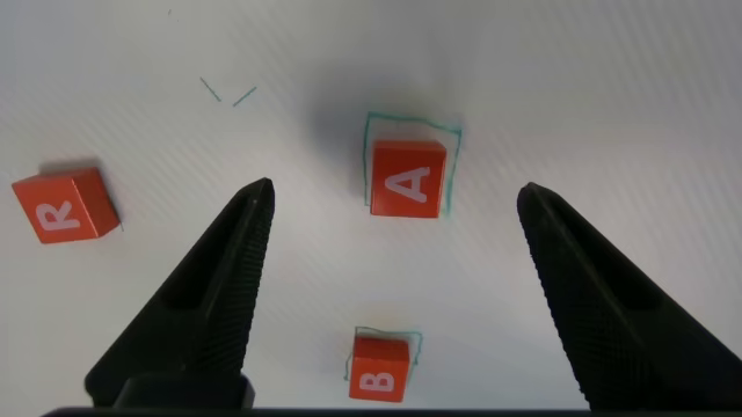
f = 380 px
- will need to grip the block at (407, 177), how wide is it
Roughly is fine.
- around 3 cm
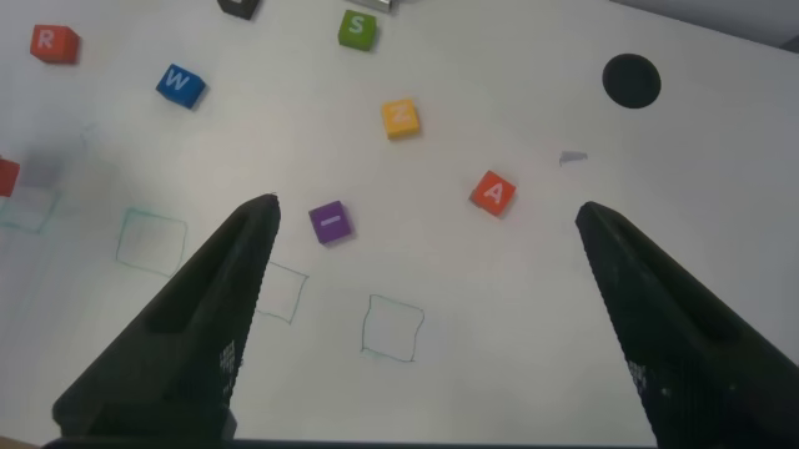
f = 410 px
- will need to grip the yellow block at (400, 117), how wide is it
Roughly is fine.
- around 3 cm
